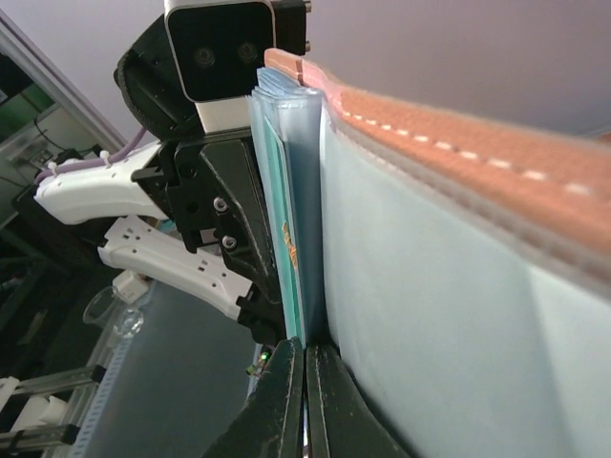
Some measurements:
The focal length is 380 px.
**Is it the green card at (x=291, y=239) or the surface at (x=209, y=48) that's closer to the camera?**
green card at (x=291, y=239)

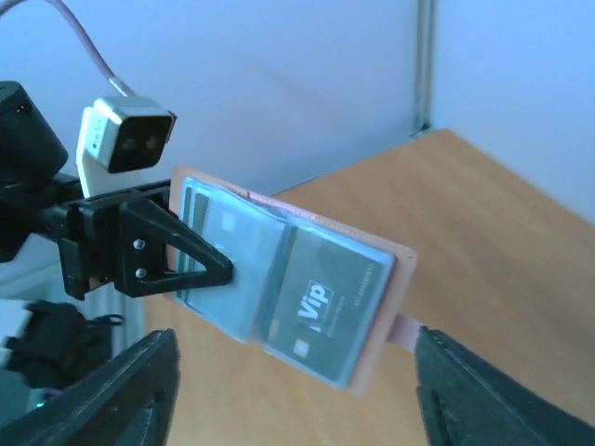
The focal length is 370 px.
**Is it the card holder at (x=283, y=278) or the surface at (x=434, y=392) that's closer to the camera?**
surface at (x=434, y=392)

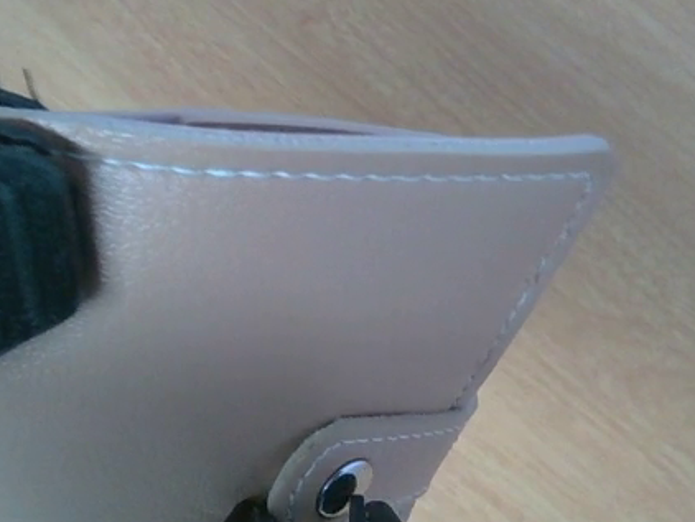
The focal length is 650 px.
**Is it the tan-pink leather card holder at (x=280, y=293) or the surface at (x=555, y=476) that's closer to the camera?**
tan-pink leather card holder at (x=280, y=293)

